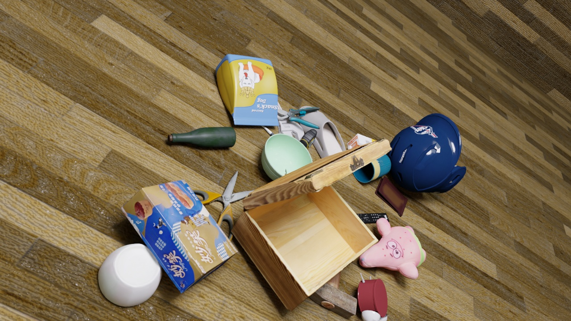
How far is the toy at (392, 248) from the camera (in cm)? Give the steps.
Edges: (359, 257), (418, 276)
Actual size: about 17.5 cm
Apparent size = sqrt((418 - 359)^2 + (276 - 257)^2) = 62 px
Focal length: about 410 px
Distance from the camera = focal length * actual size / apparent size = 410 * 17.5 / 62 = 115.7 cm
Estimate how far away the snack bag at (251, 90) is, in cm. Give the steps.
Edges: (247, 56), (247, 125)
Actual size: about 20.4 cm
Apparent size = 125 - 56 = 69 px
Distance from the camera = focal length * actual size / apparent size = 410 * 20.4 / 69 = 121.2 cm
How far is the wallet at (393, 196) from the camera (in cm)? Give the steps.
Edges: (379, 183), (405, 207)
Actual size: about 11.7 cm
Apparent size = sqrt((405 - 379)^2 + (207 - 183)^2) = 35 px
Distance from the camera = focal length * actual size / apparent size = 410 * 11.7 / 35 = 137.1 cm
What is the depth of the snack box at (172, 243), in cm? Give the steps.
Edges: (144, 187), (208, 274)
Actual size: about 22.1 cm
Apparent size = sqrt((208 - 144)^2 + (274 - 187)^2) = 108 px
Distance from the camera = focal length * actual size / apparent size = 410 * 22.1 / 108 = 83.9 cm
